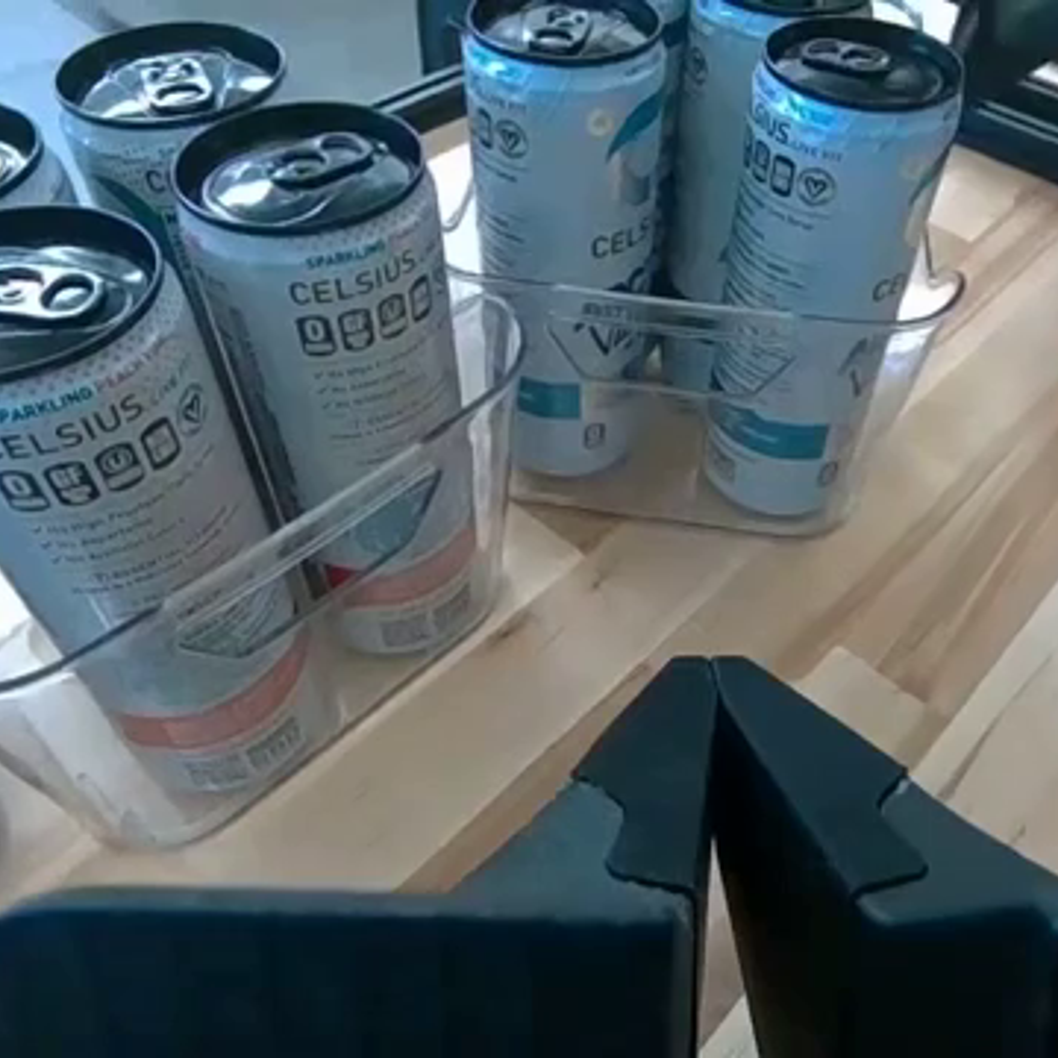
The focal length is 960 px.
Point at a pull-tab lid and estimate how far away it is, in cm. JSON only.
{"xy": [865, 63], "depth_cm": 24.8}
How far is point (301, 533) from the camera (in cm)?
20.6
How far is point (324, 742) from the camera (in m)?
0.293
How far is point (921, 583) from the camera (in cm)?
34.3
